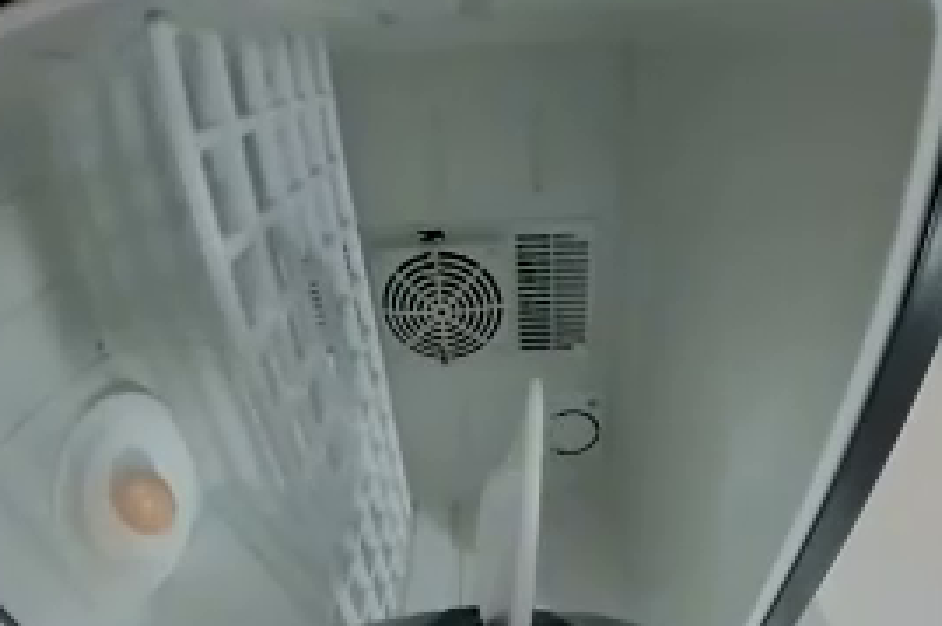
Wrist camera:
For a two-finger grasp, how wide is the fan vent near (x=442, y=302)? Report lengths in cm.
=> 7.7
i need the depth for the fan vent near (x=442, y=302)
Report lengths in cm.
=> 33.9
